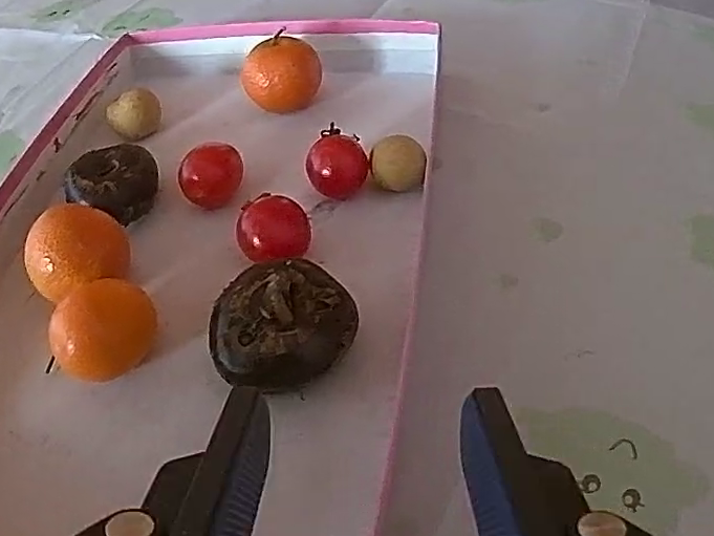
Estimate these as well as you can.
Please report the distance between the lens and the dark wrinkled fruit at <281, 326>. Give it in cm.
20

How wide is the dark wrinkled fruit at <281, 326>, for grasping purposes? Give it in cm.
5

Is the red tomato at <211, 170> farther from the camera than the small orange at <101, 336>, or is it the other way around?
red tomato

